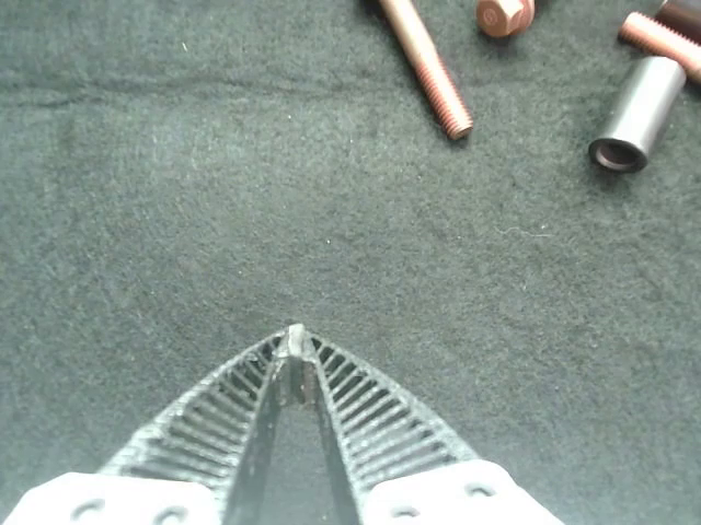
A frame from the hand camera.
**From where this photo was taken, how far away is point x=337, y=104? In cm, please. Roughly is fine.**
16 centimeters.

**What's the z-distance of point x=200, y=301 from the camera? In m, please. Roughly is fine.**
0.15 meters.

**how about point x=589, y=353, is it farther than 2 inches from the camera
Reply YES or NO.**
YES.

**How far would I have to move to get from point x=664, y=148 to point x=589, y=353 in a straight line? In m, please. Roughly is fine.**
0.07 meters.

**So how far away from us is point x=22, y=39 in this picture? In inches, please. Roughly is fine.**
7 inches.

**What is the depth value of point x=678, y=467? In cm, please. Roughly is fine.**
14 centimeters.

